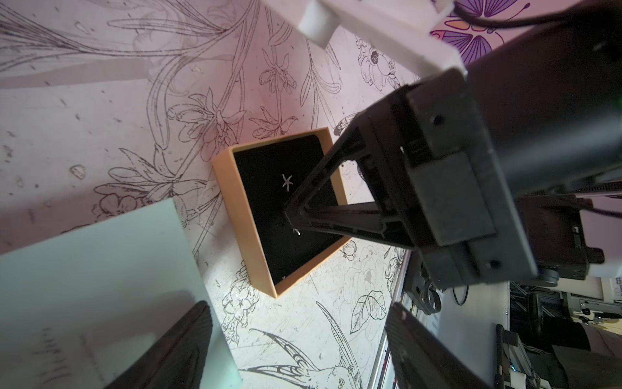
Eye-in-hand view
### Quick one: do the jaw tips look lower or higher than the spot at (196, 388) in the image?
In the image, the jaw tips appear higher than the spot at (196, 388).

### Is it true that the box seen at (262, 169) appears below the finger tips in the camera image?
Nope.

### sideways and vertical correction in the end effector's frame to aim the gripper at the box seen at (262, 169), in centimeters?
It's 2.5 cm to the left and 3.5 cm up.

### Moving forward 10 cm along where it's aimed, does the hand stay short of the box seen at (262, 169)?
nope

